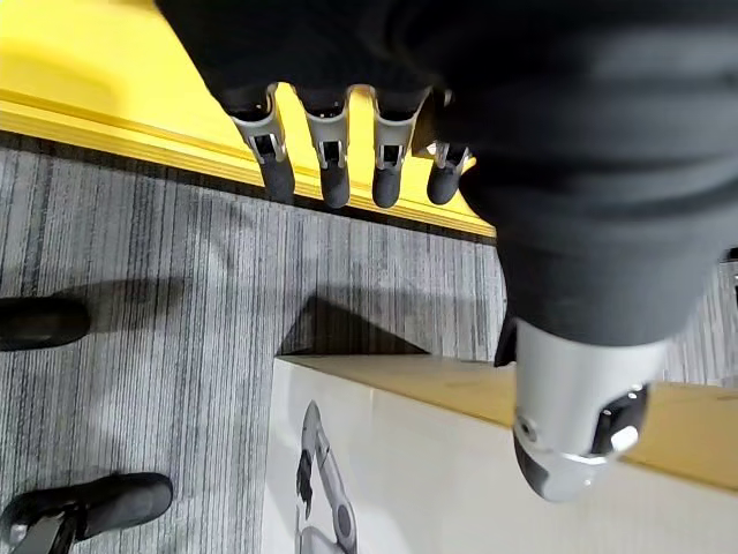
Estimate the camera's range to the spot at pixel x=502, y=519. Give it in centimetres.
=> It's about 18.2 cm away.
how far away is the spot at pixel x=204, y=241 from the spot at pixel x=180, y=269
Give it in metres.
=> Somewhere around 0.055 m.
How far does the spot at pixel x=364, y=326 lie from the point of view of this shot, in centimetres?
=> Somewhere near 66.2 cm.
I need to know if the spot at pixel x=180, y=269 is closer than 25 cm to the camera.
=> No
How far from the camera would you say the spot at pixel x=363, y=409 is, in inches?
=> Maybe 11.8 in.
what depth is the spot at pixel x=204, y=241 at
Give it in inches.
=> Maybe 21.4 in.
